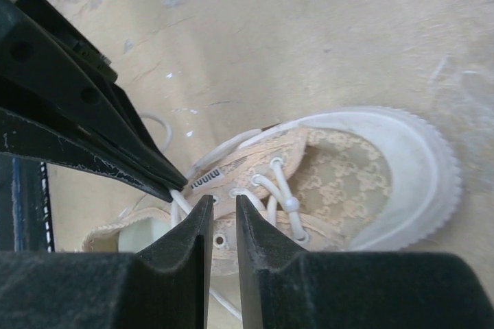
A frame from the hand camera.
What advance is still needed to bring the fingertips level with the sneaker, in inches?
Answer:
1 in
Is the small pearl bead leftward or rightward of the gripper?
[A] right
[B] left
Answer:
A
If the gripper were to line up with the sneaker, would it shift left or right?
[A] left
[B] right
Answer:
B
